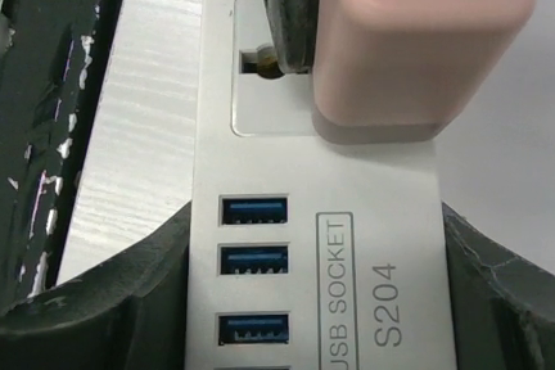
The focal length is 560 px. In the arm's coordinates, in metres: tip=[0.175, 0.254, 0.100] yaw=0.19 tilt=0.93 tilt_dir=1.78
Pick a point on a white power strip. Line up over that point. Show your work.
White power strip: pixel (320, 334)
Going straight down, the gripper lands at: (317, 200)
Error right in the picture ≈ 0.003 m
Error up in the picture ≈ -0.021 m
Picture right, in the arm's axes = (cos(yaw), sin(yaw)) = (cos(0.19), sin(0.19)) = (0.982, 0.189)
Picture up, in the arm's axes = (-sin(yaw), cos(yaw)) = (-0.189, 0.982)
Move = error right · picture right + error up · picture up = 0.003 · (0.982, 0.189) + (-0.021) · (-0.189, 0.982) = (0.007, -0.020) m
Target = tip + move = (0.175, 0.254) + (0.007, -0.020) = (0.182, 0.234) m
Distance to move = √(0.007² + (-0.020)²) = 0.021 m
Lined up before the move (within 0.02 m)? 0.021 ≥ 0.02, so no
